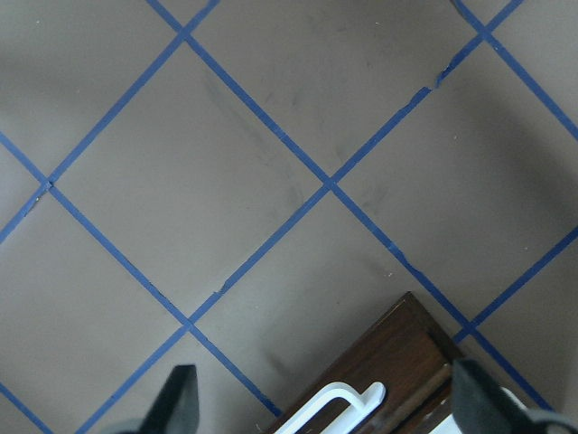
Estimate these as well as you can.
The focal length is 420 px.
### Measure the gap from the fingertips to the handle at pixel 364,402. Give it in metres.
about 0.211 metres

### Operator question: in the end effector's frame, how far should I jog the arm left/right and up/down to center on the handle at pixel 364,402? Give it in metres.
0.048 metres to the right, 0.111 metres down

